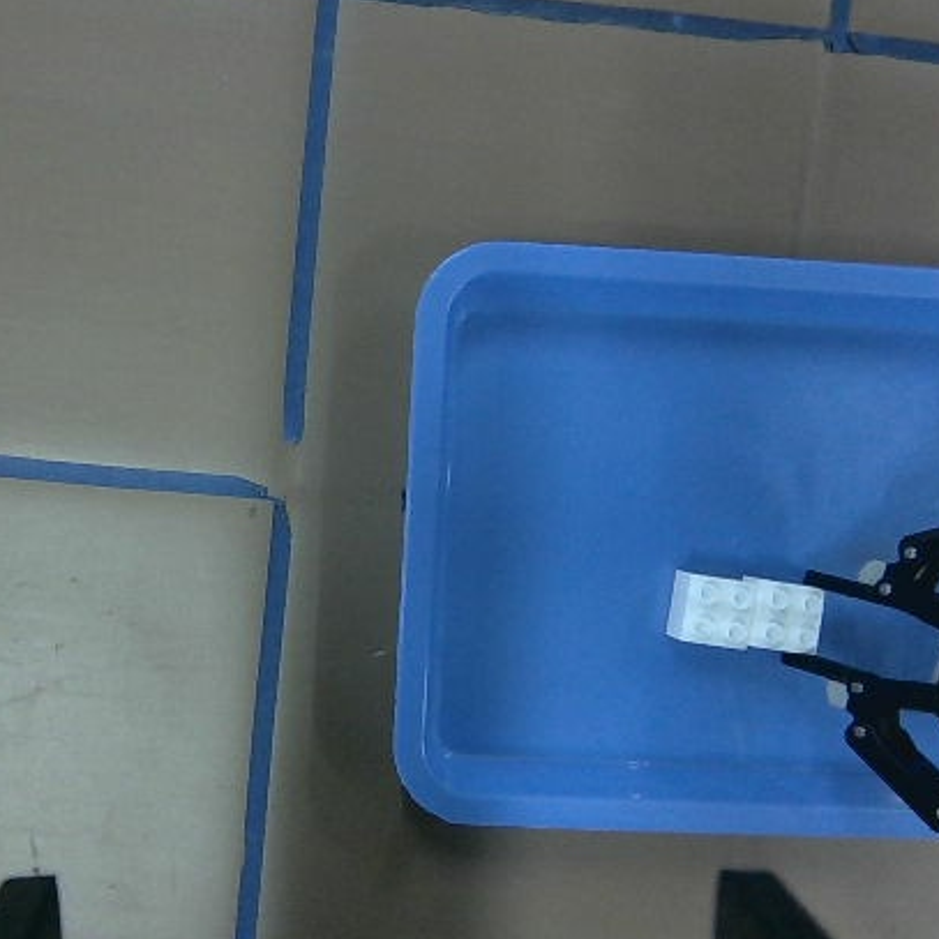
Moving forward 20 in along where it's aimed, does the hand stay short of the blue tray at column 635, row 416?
No
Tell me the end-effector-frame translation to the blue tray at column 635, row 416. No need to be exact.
Right by 14 cm, up by 6 cm, forward by 36 cm
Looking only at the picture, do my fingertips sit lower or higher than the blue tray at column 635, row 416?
Lower
